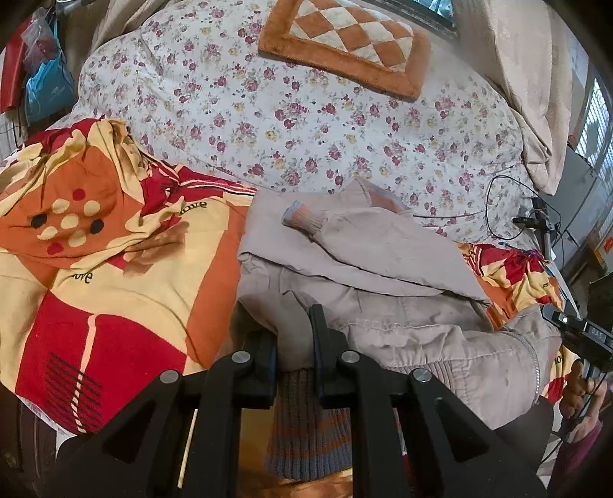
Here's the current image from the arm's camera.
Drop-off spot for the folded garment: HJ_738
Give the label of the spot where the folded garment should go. HJ_738
The beige jacket at (383,268) from the point at (306,114), distance? Reply in plain English. Somewhere around 0.359 meters.
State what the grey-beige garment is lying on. The garment is lying on a red, orange and yellow patterned blanket.
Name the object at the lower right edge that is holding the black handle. A person's hand
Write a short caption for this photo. A black robotic gripper handles a grey-beige jacket on a colorful bed.
